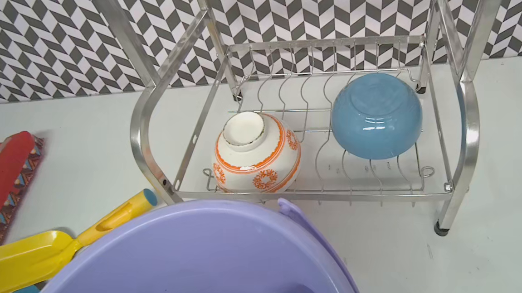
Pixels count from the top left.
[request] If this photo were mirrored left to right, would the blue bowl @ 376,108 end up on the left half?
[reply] Yes
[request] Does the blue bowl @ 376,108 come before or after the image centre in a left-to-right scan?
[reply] After
